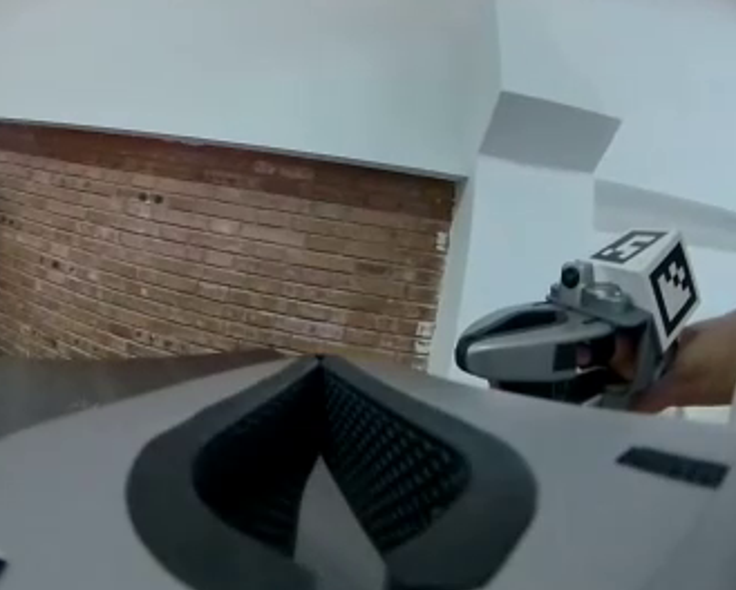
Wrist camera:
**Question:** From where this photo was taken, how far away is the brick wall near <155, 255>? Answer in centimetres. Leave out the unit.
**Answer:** 109.5

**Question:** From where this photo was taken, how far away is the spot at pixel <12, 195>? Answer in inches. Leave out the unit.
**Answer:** 38.8

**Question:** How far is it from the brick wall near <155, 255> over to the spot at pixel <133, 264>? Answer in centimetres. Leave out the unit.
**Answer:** 10.6

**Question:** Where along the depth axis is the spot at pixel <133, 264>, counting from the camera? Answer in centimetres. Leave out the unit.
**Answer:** 109.3

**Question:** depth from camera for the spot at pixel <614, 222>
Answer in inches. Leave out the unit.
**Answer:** 43.1

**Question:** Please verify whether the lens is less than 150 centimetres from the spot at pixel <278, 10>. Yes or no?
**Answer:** Yes.

